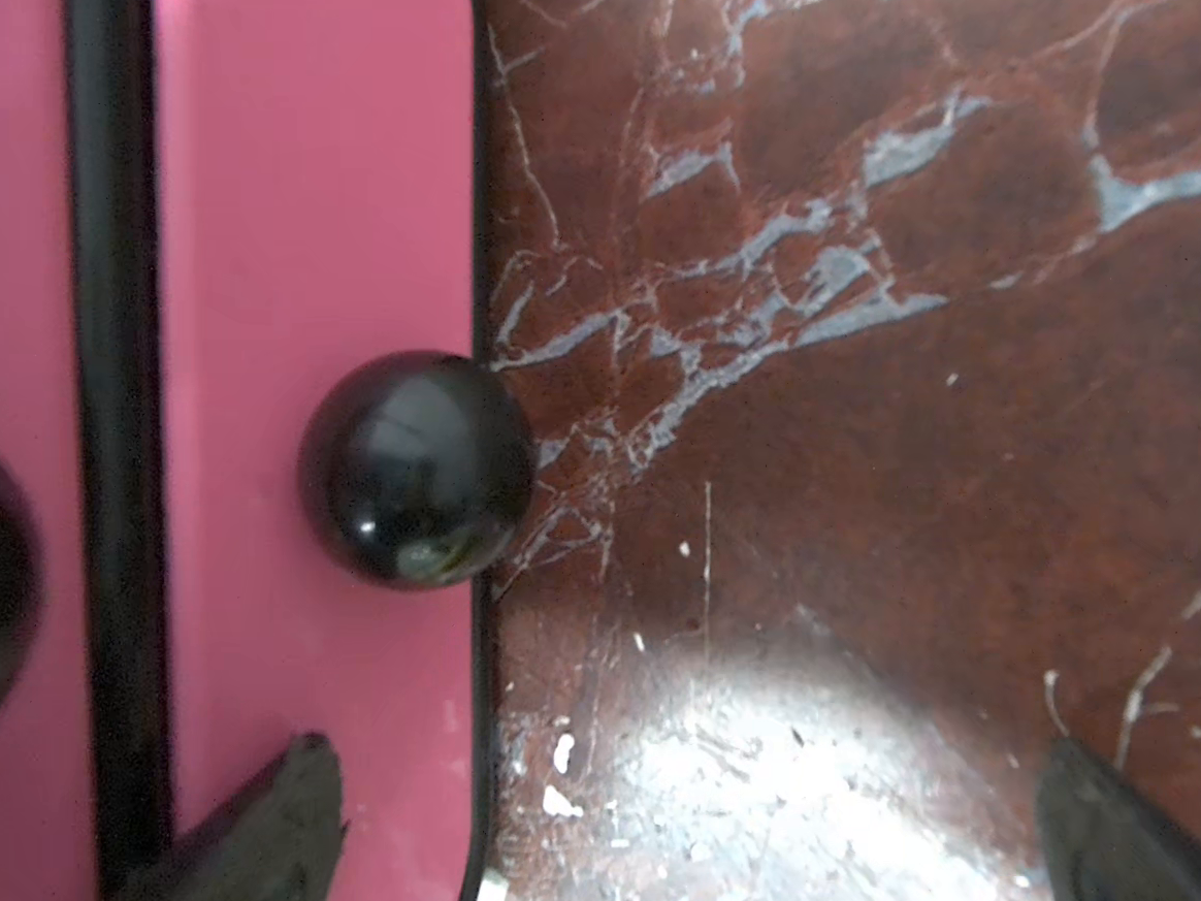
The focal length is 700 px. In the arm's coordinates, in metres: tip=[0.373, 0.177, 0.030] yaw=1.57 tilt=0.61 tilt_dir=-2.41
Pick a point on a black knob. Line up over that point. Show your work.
Black knob: at (417, 470)
Going straight down, the gripper lands at: (740, 695)
Error right in the image: about -0.027 m
Error up in the image: about 0.039 m
Image right, in the arm's axes = (cos(yaw), sin(yaw)) = (cos(1.57), sin(1.57)) = (0.001, 1.000)
Image up, in the arm's axes = (-sin(yaw), cos(yaw)) = (-1.000, 0.001)
Move = error right * image right + error up * image up = -0.027 * (0.001, 1.000) + 0.039 * (-1.000, 0.001) = (-0.039, -0.027) m
Goal = tip + move = (0.373, 0.177) + (-0.039, -0.027) = (0.334, 0.150) m
Distance to move = sqrt((-0.039)^2 + (-0.027)^2) = 0.047 m
Lined up to begin with (within 0.02 m)? 0.047 >= 0.02, so no
